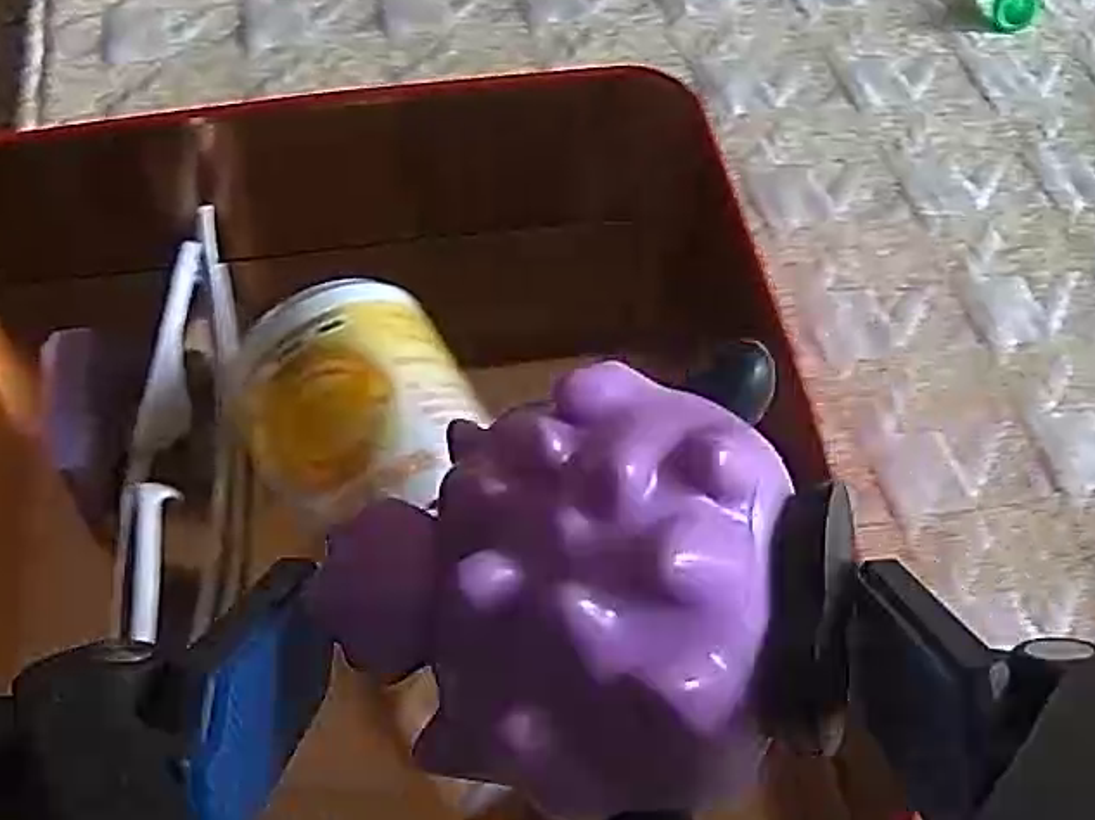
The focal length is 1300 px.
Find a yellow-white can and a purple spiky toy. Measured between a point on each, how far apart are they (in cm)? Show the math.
Yellow-white can: at (355, 391), depth ≈ 24.0 cm
Purple spiky toy: at (604, 611), depth ≈ 11.7 cm
Offset across the image ≈ 4.6 cm
Depth offset = 24.0 − 11.7 = 12.3 cm
Straight-line distance = √(offset across the image² + depth offset²) = √(4.6² + 12.3²) = 13.1 cm
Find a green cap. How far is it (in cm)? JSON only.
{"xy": [998, 4], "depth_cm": 39.5}
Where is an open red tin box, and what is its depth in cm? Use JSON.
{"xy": [322, 130], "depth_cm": 28.2}
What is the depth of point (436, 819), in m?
0.239
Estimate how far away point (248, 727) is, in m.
0.105
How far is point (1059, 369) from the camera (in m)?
0.316
